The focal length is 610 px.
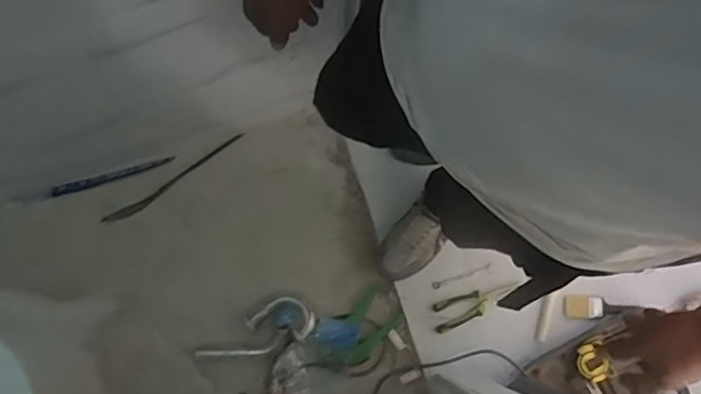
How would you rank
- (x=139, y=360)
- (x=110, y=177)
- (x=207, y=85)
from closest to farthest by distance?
1. (x=207, y=85)
2. (x=139, y=360)
3. (x=110, y=177)

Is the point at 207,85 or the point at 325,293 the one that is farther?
the point at 325,293

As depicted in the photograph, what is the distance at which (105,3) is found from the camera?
0.764 metres

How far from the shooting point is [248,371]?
1.296 metres

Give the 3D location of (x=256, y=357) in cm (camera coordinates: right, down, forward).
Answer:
(-20.1, 34.4, 129.7)

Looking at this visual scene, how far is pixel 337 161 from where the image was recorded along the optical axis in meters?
1.395

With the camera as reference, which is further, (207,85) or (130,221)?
(130,221)

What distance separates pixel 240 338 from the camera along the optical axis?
130.4 cm

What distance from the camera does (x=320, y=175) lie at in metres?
1.388

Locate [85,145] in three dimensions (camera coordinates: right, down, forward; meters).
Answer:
(-0.539, -0.104, 1.233)

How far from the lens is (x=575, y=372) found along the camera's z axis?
127.9cm

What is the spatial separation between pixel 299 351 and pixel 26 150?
0.683 m

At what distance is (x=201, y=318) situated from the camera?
130.7 cm

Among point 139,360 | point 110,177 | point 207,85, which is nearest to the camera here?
point 207,85

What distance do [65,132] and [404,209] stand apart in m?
0.706

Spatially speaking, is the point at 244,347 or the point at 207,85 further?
the point at 244,347

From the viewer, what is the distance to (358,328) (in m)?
1.307

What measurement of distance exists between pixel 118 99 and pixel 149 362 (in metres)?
0.556

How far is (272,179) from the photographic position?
137.9 cm

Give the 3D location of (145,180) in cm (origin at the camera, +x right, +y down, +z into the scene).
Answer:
(-47.0, -3.7, 138.9)

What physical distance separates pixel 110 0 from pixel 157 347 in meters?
0.771

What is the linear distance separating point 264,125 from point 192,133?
167 millimetres

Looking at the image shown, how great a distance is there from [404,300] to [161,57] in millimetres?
714
